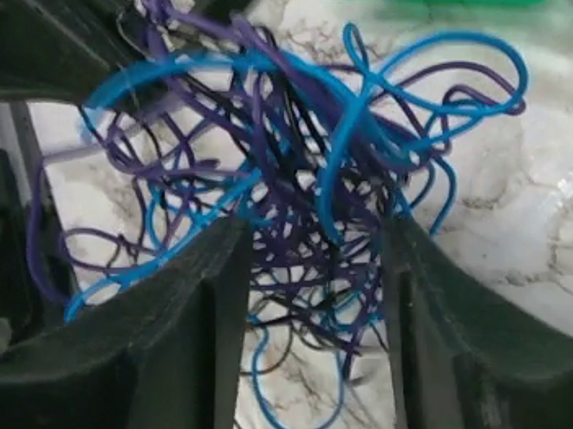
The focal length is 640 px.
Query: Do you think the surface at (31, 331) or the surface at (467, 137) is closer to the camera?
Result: surface at (467, 137)
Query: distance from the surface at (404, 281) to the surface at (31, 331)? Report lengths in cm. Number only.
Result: 35.7
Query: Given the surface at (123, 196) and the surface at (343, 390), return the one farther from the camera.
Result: surface at (123, 196)
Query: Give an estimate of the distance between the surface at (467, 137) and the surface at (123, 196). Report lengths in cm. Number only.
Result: 23.2
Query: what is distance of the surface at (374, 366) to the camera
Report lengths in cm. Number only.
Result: 25.4
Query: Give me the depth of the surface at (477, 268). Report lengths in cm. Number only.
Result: 23.9
